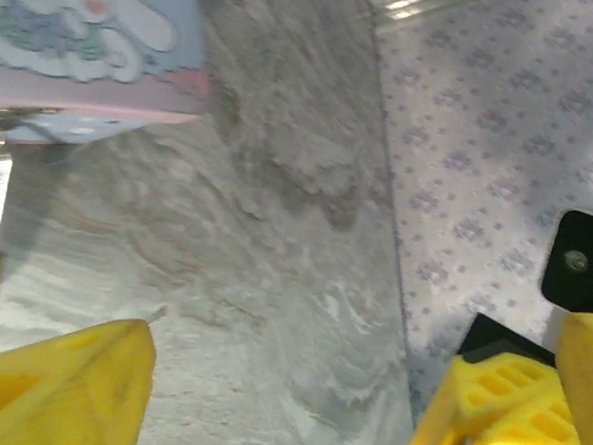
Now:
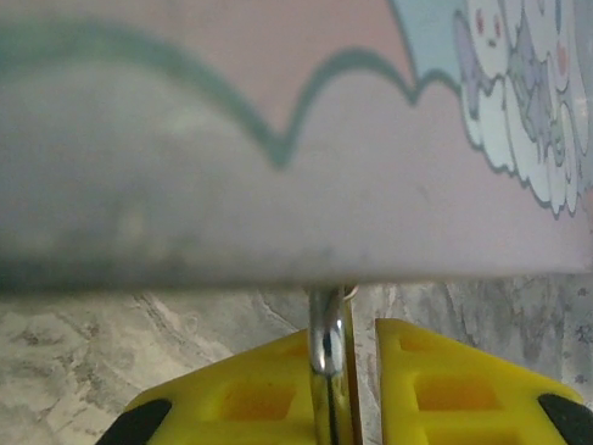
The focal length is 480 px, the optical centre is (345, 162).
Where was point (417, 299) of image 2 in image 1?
[172, 191]
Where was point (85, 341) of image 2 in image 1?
out of view
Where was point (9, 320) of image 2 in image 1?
out of view
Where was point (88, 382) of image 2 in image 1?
out of view
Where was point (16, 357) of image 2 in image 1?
out of view
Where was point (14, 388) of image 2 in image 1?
out of view
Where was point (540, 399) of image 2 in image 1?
on the gripper
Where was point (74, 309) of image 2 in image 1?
out of view
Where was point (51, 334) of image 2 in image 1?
out of view
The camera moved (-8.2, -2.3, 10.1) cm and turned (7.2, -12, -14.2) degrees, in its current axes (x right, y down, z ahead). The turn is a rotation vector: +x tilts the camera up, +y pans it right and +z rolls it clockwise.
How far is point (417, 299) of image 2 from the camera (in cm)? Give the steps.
In image 1: (172, 191)
Lens distortion: small
Without the rotation = (172, 191) rotated by (-7.2, 12, 14.2) degrees = (268, 219)
Disparity in x = 268 - 417 = -149 px
Pixels from centre = 268 - 345 = -77 px
Depth = (focal length * move right - pixels from centre * move ahead) / disparity = (480 * (-8.2) - (-77) * 10.1) / (-149) = (-3936 - (-777.7)) / (-149) = -3158.3 / (-149) = 21.2 cm
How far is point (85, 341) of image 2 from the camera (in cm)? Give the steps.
In image 1: out of view, so can't triangulate
Estimated depth ~ 8.7 cm
